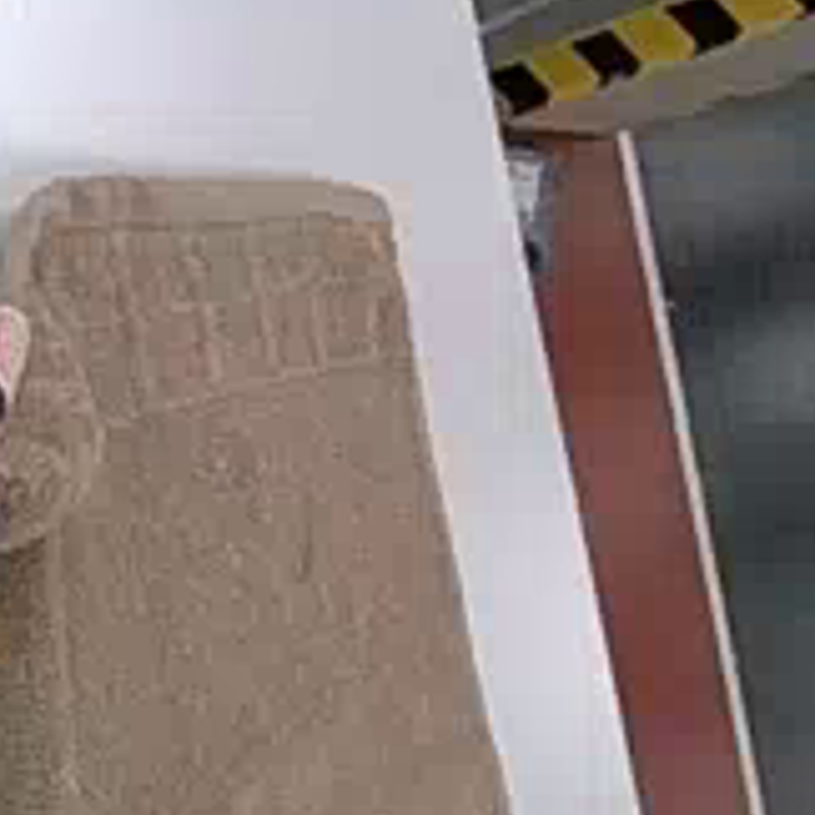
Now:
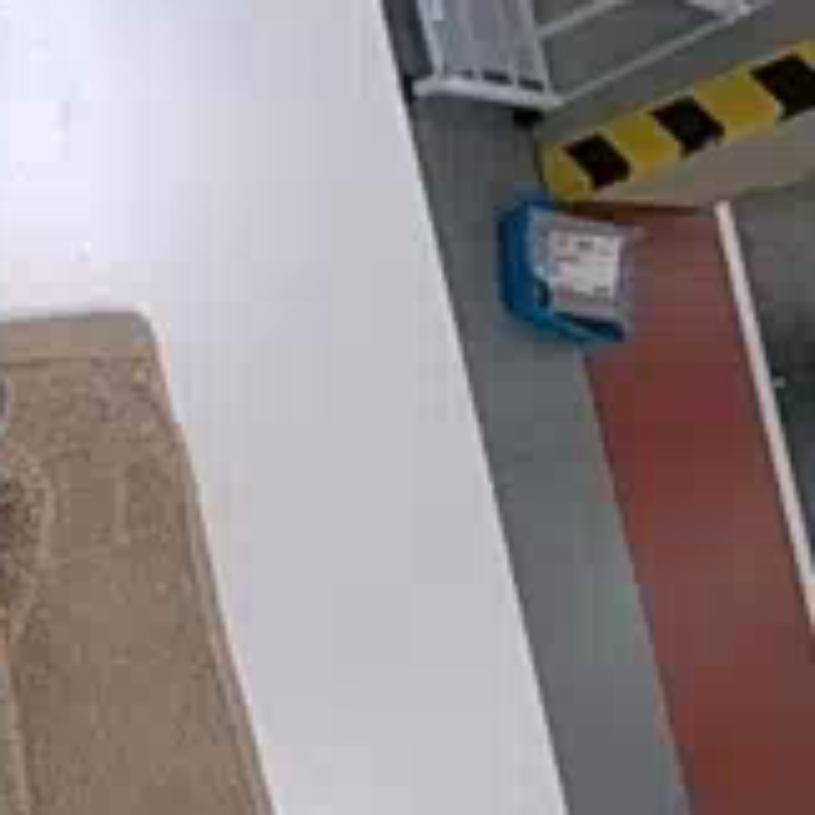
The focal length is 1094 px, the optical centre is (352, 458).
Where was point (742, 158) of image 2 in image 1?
[652, 89]
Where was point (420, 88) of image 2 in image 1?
hidden
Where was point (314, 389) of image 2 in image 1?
[443, 324]
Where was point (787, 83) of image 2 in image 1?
[700, 20]
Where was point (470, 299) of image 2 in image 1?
hidden
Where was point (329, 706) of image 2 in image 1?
[464, 580]
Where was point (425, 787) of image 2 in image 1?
[524, 645]
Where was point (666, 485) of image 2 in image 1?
[574, 401]
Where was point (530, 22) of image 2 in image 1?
out of view
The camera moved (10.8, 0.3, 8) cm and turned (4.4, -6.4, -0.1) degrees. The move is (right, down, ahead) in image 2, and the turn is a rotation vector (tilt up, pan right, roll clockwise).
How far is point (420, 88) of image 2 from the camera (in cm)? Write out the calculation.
In image 1: hidden, so can't triangulate
Depth ≈ 181.6 cm
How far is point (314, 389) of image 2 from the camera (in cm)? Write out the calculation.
In image 1: (443, 324)
Lens distortion: small
Without the rotation = (443, 324) rotated by (-4.4, 6.4, 0.1) degrees = (567, 408)
Parallax in x = 567 - 314 = 253 px
Pixels from centre = 567 - 352 = 215 px
Depth = (focal length × move right - pixels from centre × move ahead) / parallax = (1094 × 10.8 - 215 × 8) / 253 = (11815.2 - 1720) / 253 = 10095.2 / 253 = 39.9 cm
